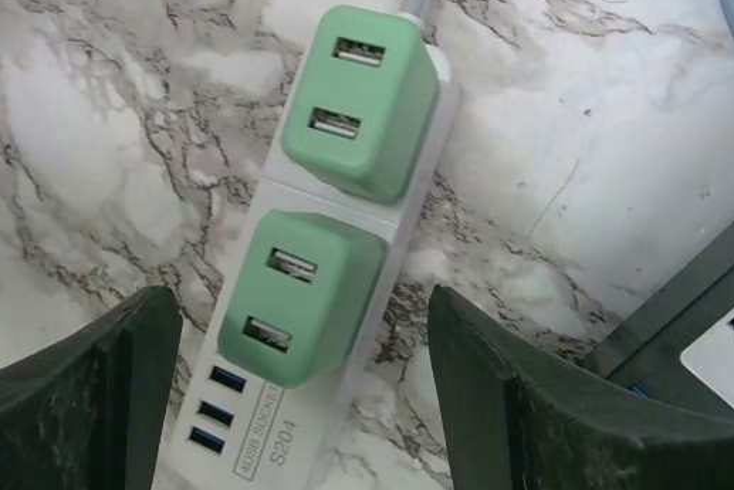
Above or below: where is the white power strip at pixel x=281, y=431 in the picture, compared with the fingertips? below
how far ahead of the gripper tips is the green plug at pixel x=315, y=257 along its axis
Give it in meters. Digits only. 0.007
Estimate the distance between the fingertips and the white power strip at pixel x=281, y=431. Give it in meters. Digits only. 0.065
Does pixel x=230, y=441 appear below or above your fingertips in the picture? below
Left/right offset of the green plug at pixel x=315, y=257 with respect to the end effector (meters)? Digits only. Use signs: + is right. 0.004
